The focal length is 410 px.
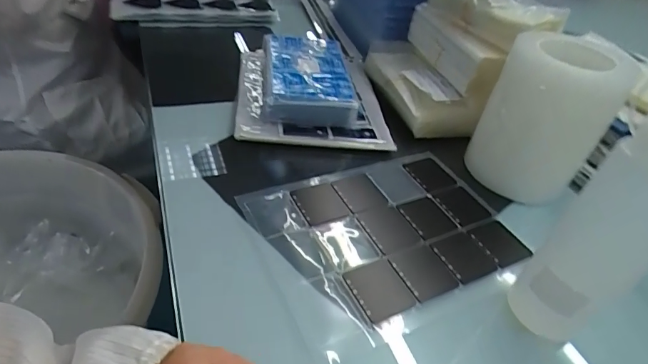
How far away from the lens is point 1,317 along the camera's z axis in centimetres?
32.0

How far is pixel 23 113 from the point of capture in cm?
77.0

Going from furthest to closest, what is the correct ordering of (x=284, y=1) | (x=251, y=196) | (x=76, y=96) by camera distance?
(x=284, y=1) → (x=76, y=96) → (x=251, y=196)

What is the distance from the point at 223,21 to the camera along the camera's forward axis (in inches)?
30.25

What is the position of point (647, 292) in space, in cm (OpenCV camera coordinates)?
(29.2, 10.0, 38.9)

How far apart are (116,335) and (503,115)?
47.0 cm

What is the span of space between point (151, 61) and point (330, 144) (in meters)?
0.597

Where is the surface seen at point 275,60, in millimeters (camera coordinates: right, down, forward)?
(-68, -172, 578)

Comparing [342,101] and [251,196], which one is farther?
[342,101]

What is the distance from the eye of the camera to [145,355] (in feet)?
0.899

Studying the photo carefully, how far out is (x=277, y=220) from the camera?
1.372ft

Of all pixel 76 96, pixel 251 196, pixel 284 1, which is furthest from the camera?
pixel 284 1

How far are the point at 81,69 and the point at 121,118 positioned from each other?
0.154m

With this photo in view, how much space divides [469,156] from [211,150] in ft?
1.085

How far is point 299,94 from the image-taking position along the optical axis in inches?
20.83

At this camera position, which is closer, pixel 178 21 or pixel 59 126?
pixel 178 21

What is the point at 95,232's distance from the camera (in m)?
0.718

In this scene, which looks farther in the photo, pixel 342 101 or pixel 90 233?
pixel 90 233

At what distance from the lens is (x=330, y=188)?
0.467 m

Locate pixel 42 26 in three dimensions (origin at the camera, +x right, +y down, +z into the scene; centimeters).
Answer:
(-53.7, -29.7, 76.0)

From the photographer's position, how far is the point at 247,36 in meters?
0.875

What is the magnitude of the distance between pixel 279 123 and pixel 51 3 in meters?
0.513

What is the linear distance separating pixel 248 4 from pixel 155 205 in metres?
0.412
